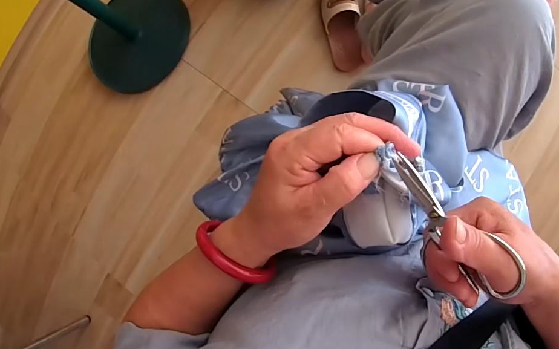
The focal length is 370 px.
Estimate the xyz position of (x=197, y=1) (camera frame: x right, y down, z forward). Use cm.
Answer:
(-22.6, -44.9, 88.4)

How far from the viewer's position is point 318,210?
224mm

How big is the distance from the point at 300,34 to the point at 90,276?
881mm

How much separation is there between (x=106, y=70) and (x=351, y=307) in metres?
0.908

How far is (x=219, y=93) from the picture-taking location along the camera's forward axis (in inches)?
35.32

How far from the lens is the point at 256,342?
22.9 cm

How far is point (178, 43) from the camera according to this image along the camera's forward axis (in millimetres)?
877

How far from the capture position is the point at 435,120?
278 mm

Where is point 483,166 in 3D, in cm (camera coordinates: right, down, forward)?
(19.2, -0.7, 31.3)

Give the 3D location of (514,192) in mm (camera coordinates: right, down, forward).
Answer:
(257, 22, 349)

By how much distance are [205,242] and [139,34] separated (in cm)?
78.2

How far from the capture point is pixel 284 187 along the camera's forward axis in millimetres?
229

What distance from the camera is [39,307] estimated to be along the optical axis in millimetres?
970

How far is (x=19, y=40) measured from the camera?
0.977 meters

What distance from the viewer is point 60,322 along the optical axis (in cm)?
96.8
